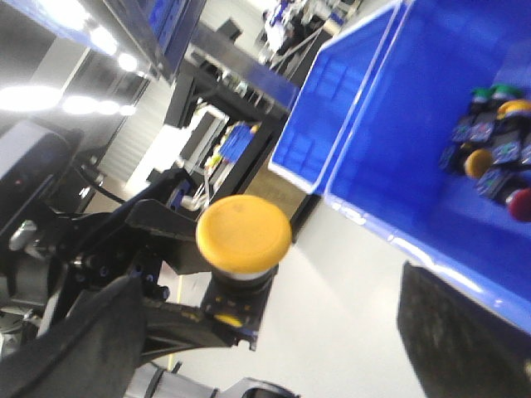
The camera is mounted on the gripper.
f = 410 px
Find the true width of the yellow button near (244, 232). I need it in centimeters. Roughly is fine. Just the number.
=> 4
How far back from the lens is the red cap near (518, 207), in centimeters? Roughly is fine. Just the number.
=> 43
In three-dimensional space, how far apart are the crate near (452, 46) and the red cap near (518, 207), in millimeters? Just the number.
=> 259
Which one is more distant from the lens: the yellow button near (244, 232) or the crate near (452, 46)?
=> crate
